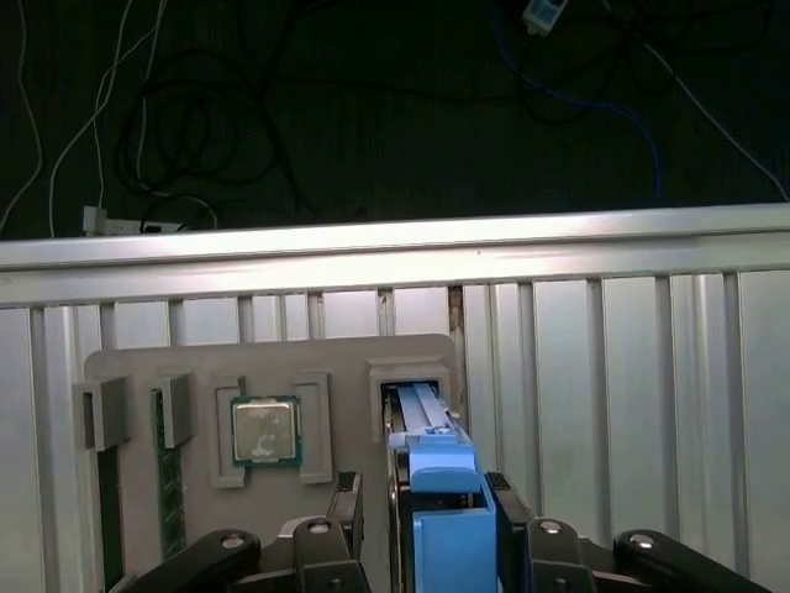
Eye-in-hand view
<question>Measure the width of the processor chip from the image. I need it in centimeters.</question>
<answer>3.4</answer>
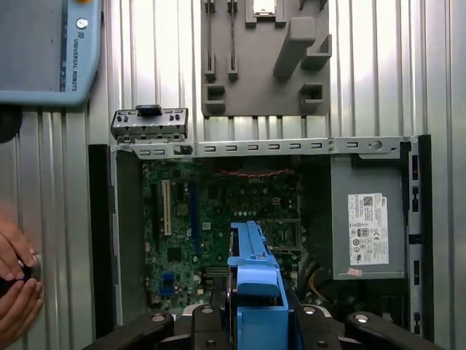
<question>Measure the width of the white sticker at 368,215 from the image. I need it in centimeters.</question>
<answer>4.2</answer>
